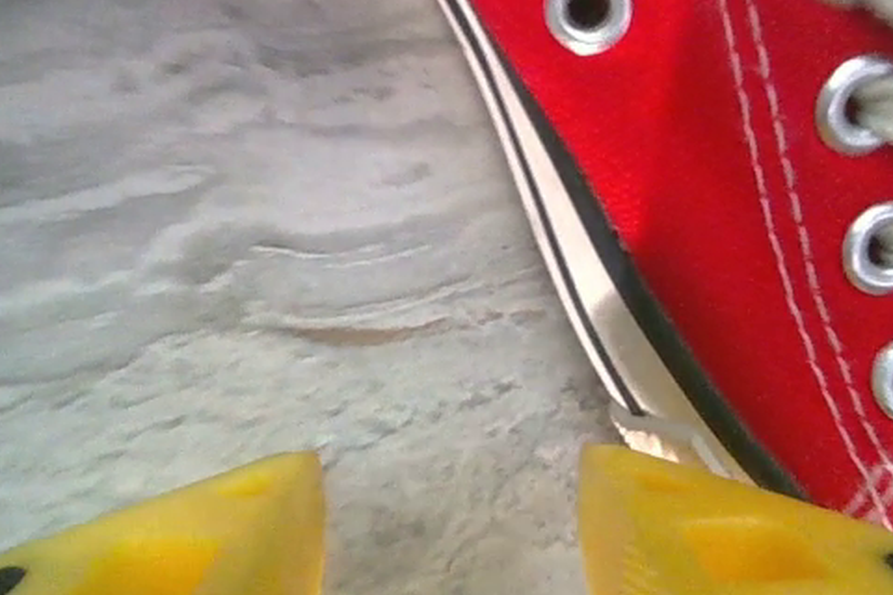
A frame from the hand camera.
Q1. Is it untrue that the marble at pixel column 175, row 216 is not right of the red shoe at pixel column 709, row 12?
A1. no

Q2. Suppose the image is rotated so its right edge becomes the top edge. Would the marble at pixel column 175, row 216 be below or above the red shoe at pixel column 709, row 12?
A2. below

